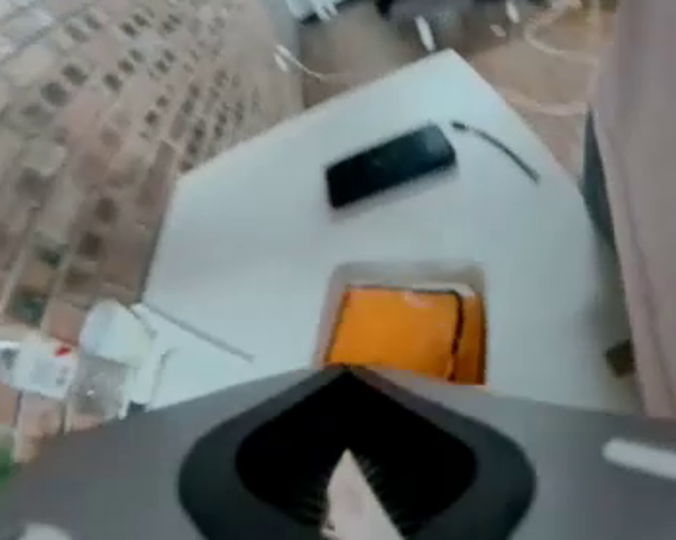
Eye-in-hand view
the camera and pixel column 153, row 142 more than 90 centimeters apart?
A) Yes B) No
B
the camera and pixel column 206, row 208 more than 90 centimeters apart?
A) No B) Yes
A
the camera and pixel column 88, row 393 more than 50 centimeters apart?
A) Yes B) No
B
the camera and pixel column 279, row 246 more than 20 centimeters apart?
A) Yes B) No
A
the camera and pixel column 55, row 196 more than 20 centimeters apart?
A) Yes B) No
A
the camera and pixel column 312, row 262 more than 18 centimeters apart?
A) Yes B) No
A
